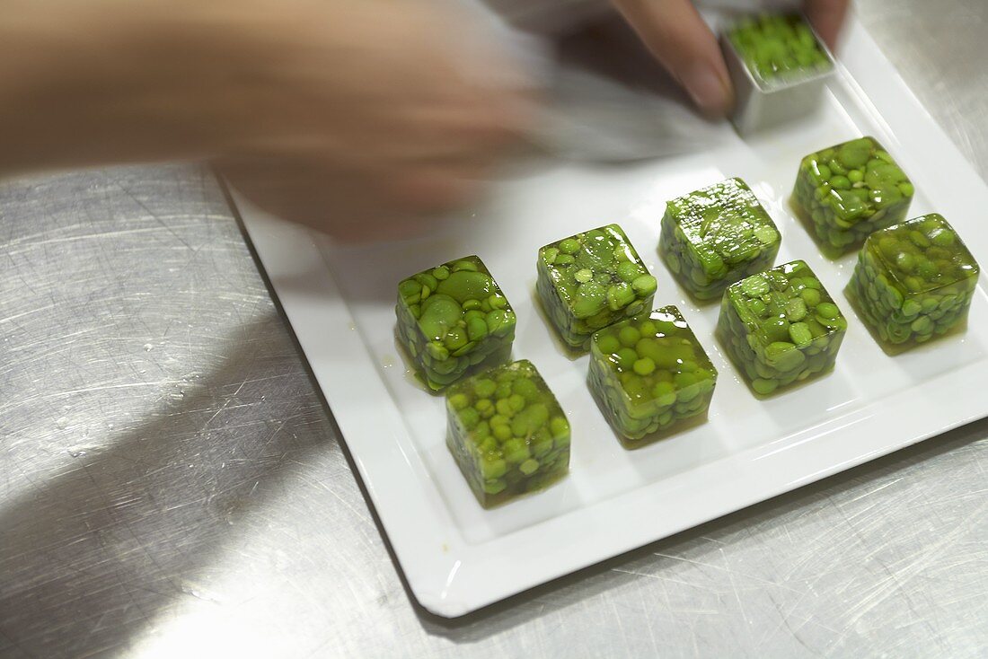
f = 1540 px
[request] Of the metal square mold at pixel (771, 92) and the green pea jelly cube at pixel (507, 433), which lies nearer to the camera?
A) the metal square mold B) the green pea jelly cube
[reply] B)
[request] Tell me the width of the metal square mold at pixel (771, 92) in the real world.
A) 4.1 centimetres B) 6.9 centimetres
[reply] A)
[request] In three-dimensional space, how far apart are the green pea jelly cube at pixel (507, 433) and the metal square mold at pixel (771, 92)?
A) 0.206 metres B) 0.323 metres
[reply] A)
